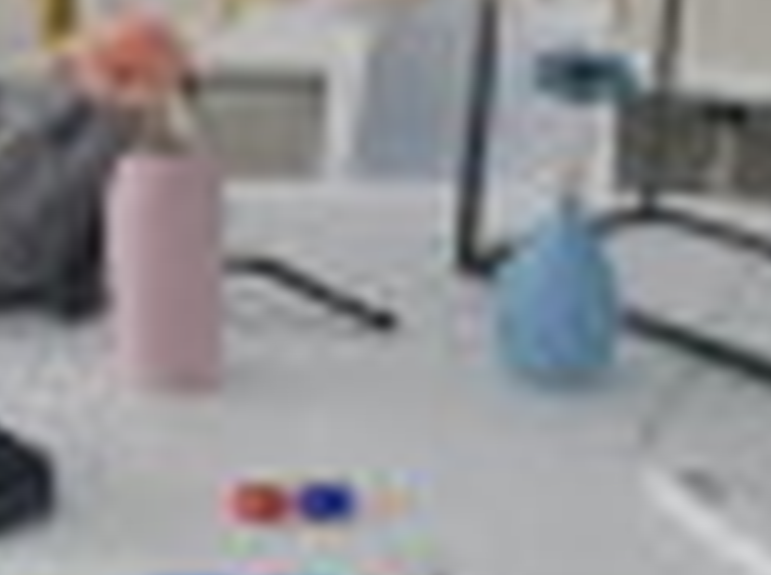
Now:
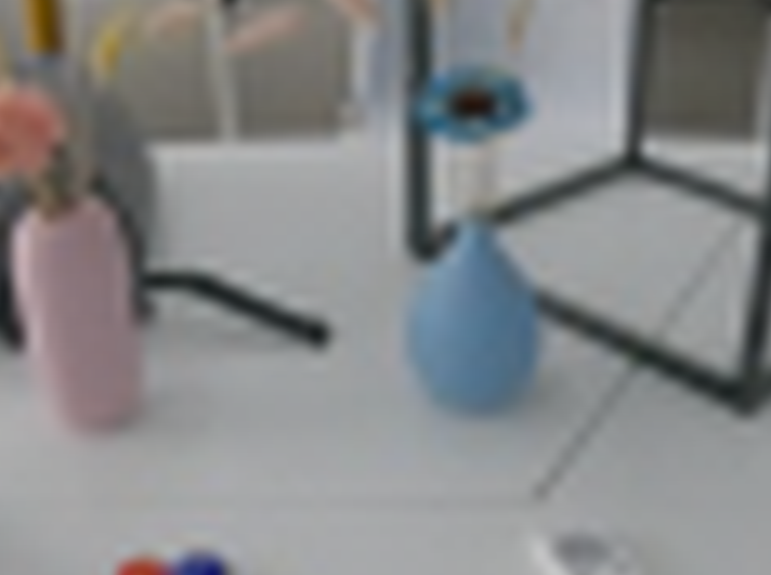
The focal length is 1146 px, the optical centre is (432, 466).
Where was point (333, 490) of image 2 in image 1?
[435, 442]
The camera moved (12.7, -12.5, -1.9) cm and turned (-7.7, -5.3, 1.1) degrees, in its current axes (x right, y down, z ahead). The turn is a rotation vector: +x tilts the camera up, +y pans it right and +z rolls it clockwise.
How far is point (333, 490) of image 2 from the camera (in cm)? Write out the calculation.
Match in image 1: (435, 442)
Lens distortion: small
Corrected for the turn = (435, 442) rotated by (7.7, 5.3, -1.1) degrees = (540, 285)
Shift in x = 540 - 333 = 207 px
Pixels from centre = 540 - 432 = 108 px
Depth = (focal length * move right - pixels from centre * move ahead) / shift = (1146 * 12.7 - 108 * (-1.9)) / 207 = (14554.2 - (-205.2)) / 207 = 14759.4 / 207 = 71.3 cm
